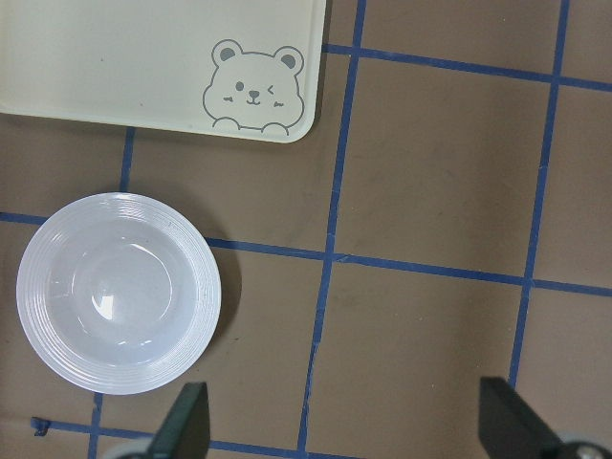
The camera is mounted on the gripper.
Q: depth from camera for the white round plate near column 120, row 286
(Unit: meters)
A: The camera is 0.508 m from the white round plate near column 120, row 286.
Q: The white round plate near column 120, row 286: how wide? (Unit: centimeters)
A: roughly 22.0 cm
